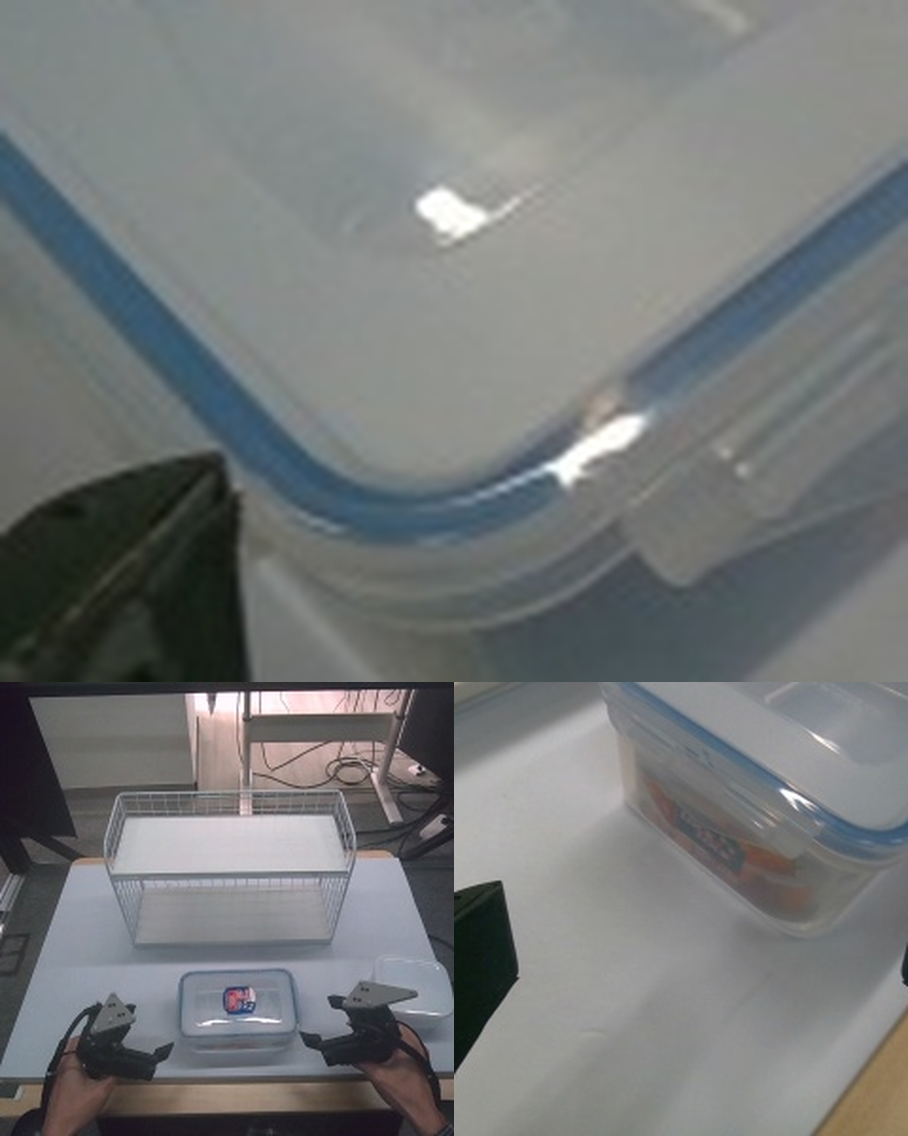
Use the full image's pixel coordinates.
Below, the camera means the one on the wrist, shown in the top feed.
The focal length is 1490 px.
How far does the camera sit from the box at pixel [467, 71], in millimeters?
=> 154 millimeters
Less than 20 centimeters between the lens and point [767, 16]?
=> Yes
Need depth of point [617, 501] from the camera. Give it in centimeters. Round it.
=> 12 centimeters
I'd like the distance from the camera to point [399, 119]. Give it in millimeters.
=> 152 millimeters
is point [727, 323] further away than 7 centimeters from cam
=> Yes
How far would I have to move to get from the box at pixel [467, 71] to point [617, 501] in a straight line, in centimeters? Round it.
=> 5 centimeters
